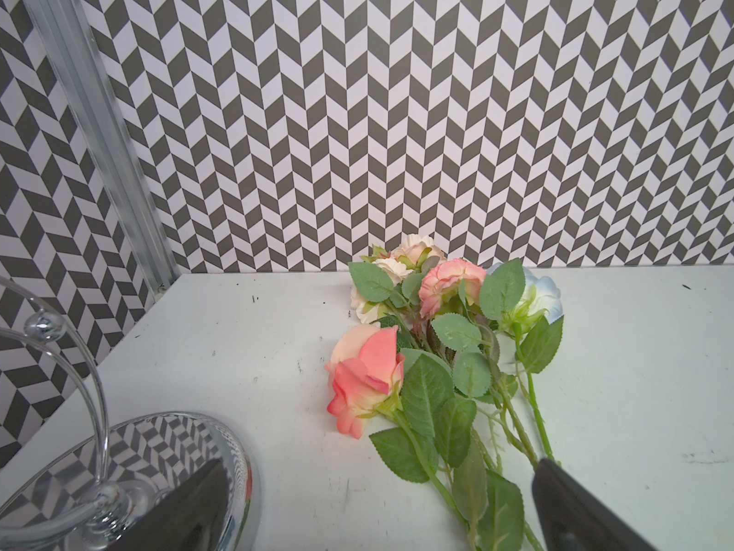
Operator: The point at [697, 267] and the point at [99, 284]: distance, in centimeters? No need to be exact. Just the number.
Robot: 87
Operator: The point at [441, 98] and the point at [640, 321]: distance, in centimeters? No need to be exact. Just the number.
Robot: 35
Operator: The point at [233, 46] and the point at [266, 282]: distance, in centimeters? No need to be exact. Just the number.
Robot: 28
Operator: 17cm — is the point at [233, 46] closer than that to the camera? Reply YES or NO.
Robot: NO.
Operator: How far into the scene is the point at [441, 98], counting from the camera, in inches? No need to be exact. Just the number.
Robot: 16
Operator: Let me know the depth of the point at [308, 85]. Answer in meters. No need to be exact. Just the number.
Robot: 0.38
